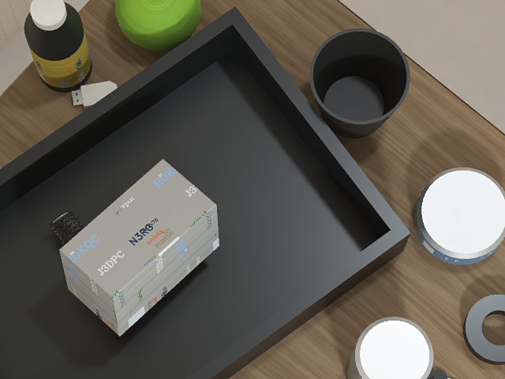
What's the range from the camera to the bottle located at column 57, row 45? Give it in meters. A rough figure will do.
1.6 m
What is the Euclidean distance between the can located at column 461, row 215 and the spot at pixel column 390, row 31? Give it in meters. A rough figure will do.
1.1 m
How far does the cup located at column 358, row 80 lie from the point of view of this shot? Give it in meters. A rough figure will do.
1.7 m
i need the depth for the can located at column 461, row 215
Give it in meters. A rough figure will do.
1.7 m
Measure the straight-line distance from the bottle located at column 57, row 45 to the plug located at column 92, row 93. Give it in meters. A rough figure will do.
0.1 m
